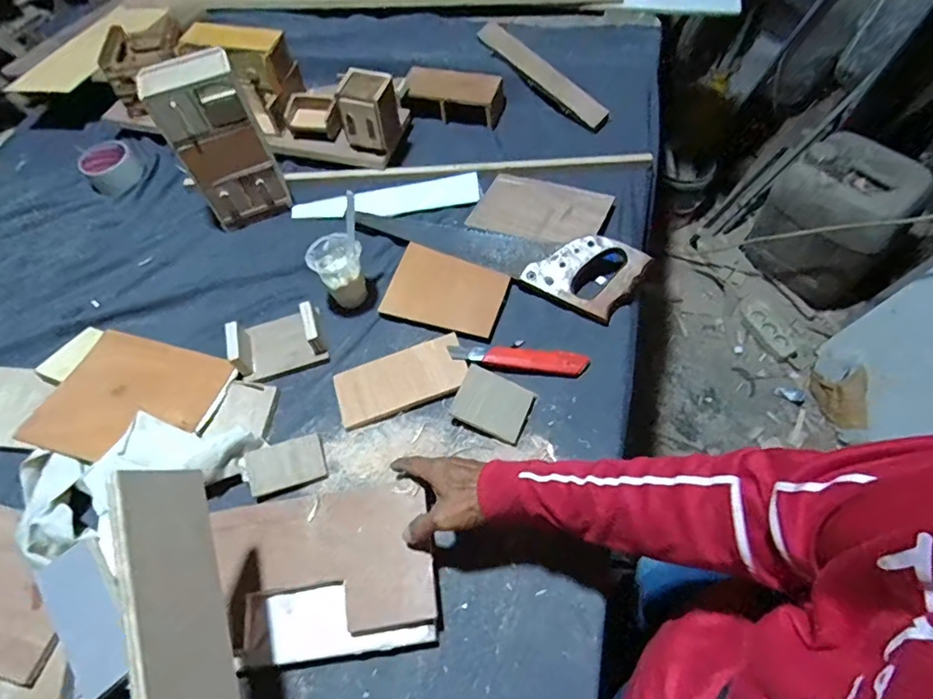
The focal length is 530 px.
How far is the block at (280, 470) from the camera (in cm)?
62.7
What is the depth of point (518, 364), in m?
0.669
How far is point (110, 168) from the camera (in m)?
0.890
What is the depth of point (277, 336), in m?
0.683
